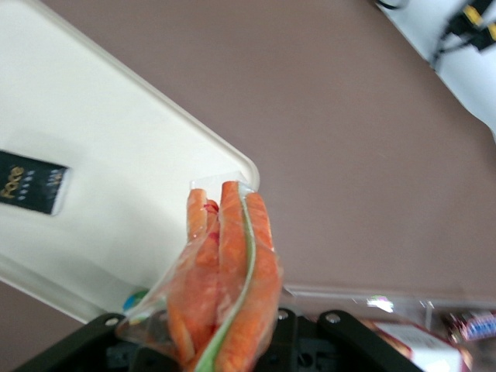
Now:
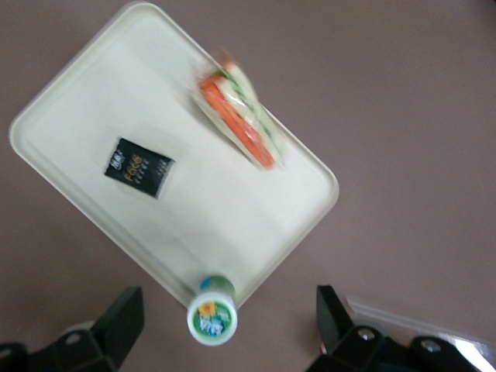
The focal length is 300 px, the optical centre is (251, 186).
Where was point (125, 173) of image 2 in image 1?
[1, 190]
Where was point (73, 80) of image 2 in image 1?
out of view
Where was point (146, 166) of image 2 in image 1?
[31, 177]
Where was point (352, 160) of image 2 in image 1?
[267, 146]
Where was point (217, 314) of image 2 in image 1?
hidden
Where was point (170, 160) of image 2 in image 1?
[64, 167]
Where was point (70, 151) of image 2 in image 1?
out of view
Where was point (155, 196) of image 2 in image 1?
[48, 212]
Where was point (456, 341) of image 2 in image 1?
[385, 304]
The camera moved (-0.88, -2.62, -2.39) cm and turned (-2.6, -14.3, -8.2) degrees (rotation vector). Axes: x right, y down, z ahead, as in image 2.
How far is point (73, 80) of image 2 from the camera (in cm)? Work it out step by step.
Match in image 1: out of view, so can't triangulate
Estimated depth ~ 39.4 cm
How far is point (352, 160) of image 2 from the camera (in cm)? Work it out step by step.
Match in image 1: (267, 146)
Lens distortion: small
With the camera's turn undone = (267, 146) rotated by (2.6, 14.3, 8.2) degrees = (352, 138)
Shift in y = 138 - 160 = -22 px
Pixels from centre = 138 - 186 = -48 px
Depth = (focal length * move down - pixels from centre * move ahead) / shift = (300 * (-2.62) - (-48) * (-2.39)) / (-22) = (-786 - 114.72) / (-22) = -900.72 / (-22) = 40.9 cm
